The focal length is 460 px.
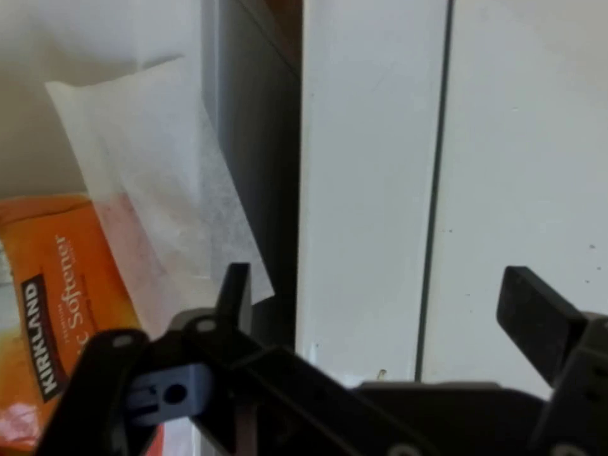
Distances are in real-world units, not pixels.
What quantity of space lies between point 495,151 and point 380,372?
160 millimetres

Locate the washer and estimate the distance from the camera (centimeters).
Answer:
(372, 190), 29.3 centimeters

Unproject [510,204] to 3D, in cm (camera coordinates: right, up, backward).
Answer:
(12.5, 1.4, -28.8)

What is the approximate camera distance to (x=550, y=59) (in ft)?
0.891

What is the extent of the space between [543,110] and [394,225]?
10.8 centimetres

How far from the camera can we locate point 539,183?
0.284 m

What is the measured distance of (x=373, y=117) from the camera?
285 millimetres

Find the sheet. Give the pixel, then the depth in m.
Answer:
[156, 159], 0.286 m

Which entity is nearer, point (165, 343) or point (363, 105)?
point (165, 343)

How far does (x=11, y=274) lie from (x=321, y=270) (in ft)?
0.583

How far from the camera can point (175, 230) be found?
11.48 inches

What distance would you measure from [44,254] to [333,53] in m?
0.193

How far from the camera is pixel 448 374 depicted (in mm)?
312

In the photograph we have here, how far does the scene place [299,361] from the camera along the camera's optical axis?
93 millimetres

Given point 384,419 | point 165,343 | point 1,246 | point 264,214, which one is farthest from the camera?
point 264,214

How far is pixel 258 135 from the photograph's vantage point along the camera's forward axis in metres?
0.361

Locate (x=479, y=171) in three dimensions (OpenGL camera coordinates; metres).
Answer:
(0.106, 0.034, -0.287)

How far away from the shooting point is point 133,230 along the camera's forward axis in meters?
0.270

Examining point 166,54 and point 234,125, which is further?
point 234,125
